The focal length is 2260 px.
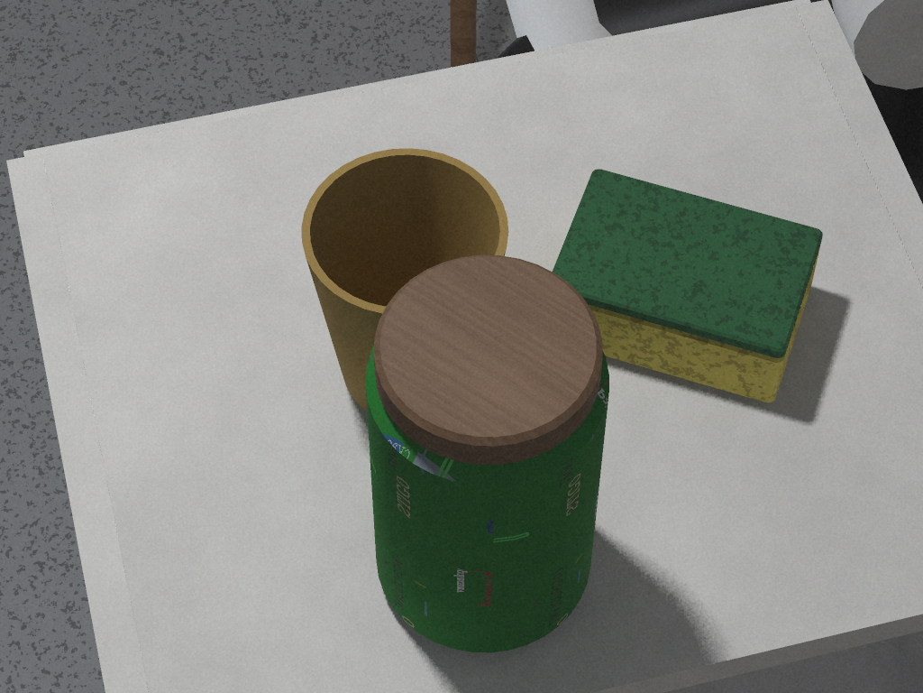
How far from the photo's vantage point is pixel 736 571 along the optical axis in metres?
0.814

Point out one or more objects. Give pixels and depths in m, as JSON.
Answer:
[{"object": "sponge", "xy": [689, 282], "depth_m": 0.838}]

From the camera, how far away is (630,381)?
859 mm

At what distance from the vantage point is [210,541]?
82.0 cm

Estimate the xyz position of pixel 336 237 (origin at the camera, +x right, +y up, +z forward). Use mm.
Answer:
(-45, 39, 819)

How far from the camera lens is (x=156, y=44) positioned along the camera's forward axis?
265.9cm

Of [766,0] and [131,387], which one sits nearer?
[131,387]

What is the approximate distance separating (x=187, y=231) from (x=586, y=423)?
255 millimetres

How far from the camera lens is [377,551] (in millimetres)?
789

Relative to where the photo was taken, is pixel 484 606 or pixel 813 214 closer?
pixel 484 606

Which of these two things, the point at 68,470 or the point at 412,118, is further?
the point at 412,118

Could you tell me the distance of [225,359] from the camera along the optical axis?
2.834ft

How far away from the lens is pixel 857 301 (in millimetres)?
880

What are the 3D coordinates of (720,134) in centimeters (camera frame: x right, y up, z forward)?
(10.6, 8.6, 92.5)

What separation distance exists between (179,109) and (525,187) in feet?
5.717

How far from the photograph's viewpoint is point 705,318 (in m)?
0.830

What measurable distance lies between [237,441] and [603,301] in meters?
0.146

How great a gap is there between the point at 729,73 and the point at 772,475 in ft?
0.636
